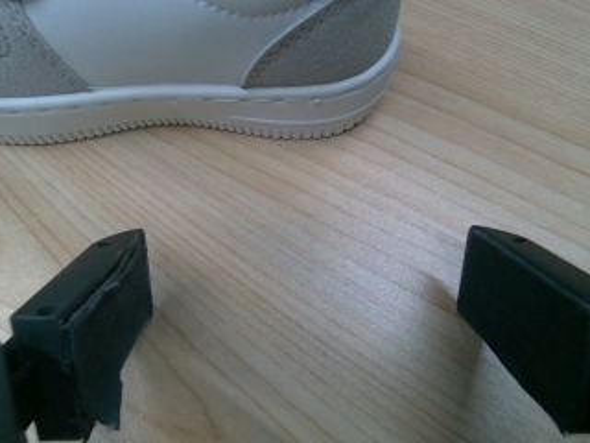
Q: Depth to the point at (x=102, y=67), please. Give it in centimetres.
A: 10.2
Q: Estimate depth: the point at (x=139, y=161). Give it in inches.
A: 4.8
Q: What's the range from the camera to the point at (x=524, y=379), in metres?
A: 0.074
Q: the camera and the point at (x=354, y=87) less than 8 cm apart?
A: nope
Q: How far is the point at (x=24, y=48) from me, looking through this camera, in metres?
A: 0.097
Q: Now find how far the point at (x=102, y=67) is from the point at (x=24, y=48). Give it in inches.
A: 0.7
